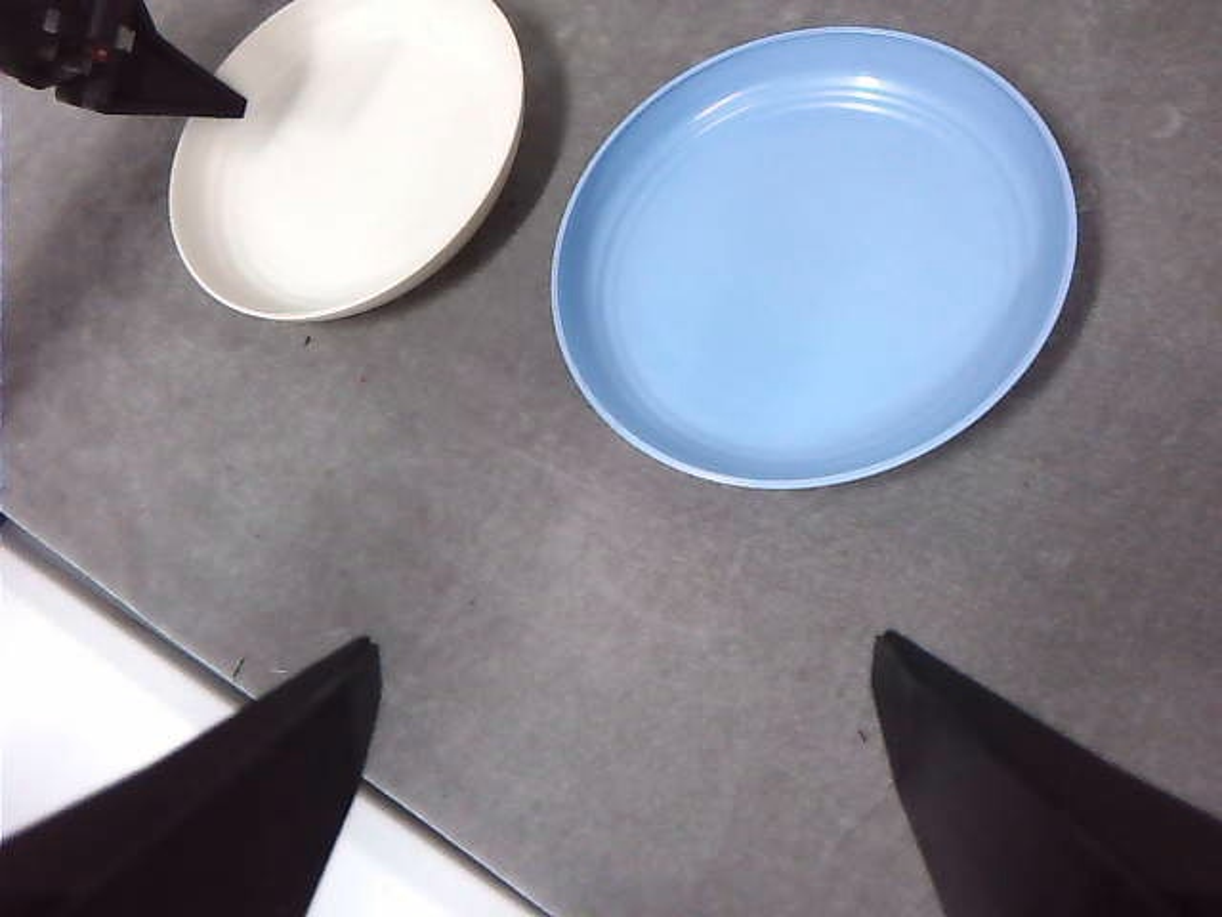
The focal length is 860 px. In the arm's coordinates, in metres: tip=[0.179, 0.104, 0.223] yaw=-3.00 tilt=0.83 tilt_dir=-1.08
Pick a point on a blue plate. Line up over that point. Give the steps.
Blue plate: at (812, 266)
Spot straight below the gripper: (828, 754)
Error right in the image ≈ 0.011 m
Error up in the image ≈ 0.187 m
Image right, in the arm's axes = (cos(yaw), sin(yaw)) = (cos(-3.00), sin(-3.00)) = (-0.990, -0.141)
Image up, in the arm's axes = (-sin(yaw), cos(yaw)) = (0.141, -0.990)
Move = error right × image right + error up × image up = 0.011 × (-0.990, -0.141) + 0.187 × (0.141, -0.990) = (0.015, -0.187) m
New position = tip + move = (0.179, 0.104) + (0.015, -0.187) = (0.194, -0.083) m
Length of the move = √(0.015² + (-0.187)²) = 0.188 m
Lined up to begin with (within 0.02 m)? 0.188 ≥ 0.02, so no
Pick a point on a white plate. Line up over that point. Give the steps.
White plate: at (316, 205)
Spot straight below the gripper: (828, 754)
Error right in the image ≈ -0.232 m
Error up in the image ≈ 0.266 m
Image right, in the arm's axes = (cos(yaw), sin(yaw)) = (cos(-3.00), sin(-3.00)) = (-0.990, -0.141)
Image up, in the arm's axes = (-sin(yaw), cos(yaw)) = (0.141, -0.990)
Move = error right × image right + error up × image up = -0.232 × (-0.990, -0.141) + 0.266 × (0.141, -0.990) = (0.267, -0.231) m
New position = tip + move = (0.179, 0.104) + (0.267, -0.231) = (0.446, -0.127) m
Length of the move = √(0.267² + (-0.231)²) = 0.353 m
Lined up to begin with (within 0.02 m)? 0.353 ≥ 0.02, so no
